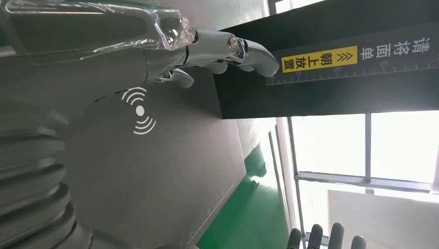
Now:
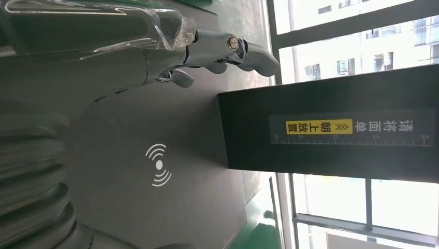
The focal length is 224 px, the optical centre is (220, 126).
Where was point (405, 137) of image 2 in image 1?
[419, 60]
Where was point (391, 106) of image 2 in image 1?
[404, 23]
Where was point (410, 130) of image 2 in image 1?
[425, 50]
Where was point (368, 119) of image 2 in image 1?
[375, 43]
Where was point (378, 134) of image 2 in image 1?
[387, 59]
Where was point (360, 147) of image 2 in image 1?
[365, 77]
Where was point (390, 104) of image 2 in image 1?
[403, 20]
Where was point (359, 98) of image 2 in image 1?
[365, 18]
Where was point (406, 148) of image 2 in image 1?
[419, 72]
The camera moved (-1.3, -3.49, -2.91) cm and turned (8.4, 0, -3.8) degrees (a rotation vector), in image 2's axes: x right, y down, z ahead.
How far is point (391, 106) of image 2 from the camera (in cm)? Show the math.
Same point in image 1: (404, 23)
Lens distortion: small
Corrected for the turn = (404, 23) rotated by (-8.4, 0, 3.8) degrees = (400, 72)
Disparity in y = 72 - 106 = -34 px
Pixels from centre = 72 - 126 = -54 px
Depth = (focal length * move down - pixels from centre * move ahead) / disparity = (224 * (-3.49) - (-54) * (-2.91)) / (-34) = (-781.76 - 157.14) / (-34) = -938.9 / (-34) = 27.6 cm
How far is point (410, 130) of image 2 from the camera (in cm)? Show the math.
Same point in image 1: (425, 50)
Lens distortion: small
Corrected for the turn = (425, 50) rotated by (-8.4, 0, 3.8) degrees = (422, 98)
Disparity in y = 98 - 130 = -32 px
Pixels from centre = 98 - 126 = -28 px
Depth = (focal length * move down - pixels from centre * move ahead) / disparity = (224 * (-3.49) - (-28) * (-2.91)) / (-32) = (-781.76 - 81.48) / (-32) = -863.24 / (-32) = 27.0 cm
